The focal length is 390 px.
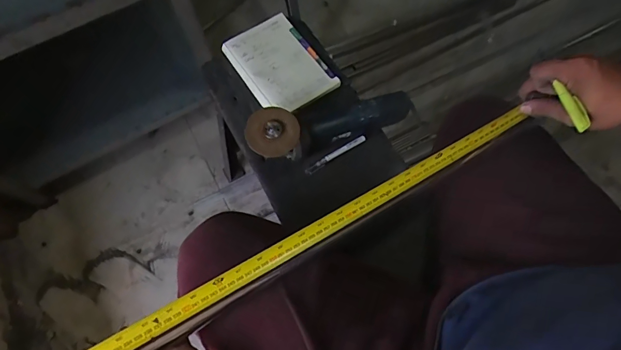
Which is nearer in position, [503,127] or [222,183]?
[503,127]

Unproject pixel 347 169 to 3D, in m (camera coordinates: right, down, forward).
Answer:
(0.070, -0.011, 0.729)

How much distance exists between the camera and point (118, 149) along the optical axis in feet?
3.67

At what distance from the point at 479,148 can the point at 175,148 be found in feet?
2.85

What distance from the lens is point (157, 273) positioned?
3.414ft

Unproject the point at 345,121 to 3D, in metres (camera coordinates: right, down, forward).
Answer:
(0.061, -0.094, 0.679)

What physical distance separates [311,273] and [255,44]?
1.650 ft

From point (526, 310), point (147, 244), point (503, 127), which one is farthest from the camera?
point (147, 244)

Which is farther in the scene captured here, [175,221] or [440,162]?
[175,221]

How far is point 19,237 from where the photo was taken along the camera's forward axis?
3.482ft

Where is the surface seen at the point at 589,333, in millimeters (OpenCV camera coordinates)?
(209, 119, 290)

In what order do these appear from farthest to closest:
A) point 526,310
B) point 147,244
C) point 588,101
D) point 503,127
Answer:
point 147,244 → point 503,127 → point 588,101 → point 526,310

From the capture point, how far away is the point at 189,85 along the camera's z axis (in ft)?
3.43

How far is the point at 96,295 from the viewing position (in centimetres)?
101.8

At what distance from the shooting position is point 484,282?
446 millimetres

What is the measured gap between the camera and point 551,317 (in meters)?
0.32

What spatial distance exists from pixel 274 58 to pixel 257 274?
477 mm

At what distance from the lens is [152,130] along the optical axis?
109.3 cm

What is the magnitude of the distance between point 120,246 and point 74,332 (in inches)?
9.12

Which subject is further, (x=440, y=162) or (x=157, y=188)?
(x=157, y=188)

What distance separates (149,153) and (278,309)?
0.85 m

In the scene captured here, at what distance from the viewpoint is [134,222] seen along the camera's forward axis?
108.0 centimetres

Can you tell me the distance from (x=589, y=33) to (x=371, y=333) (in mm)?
1070
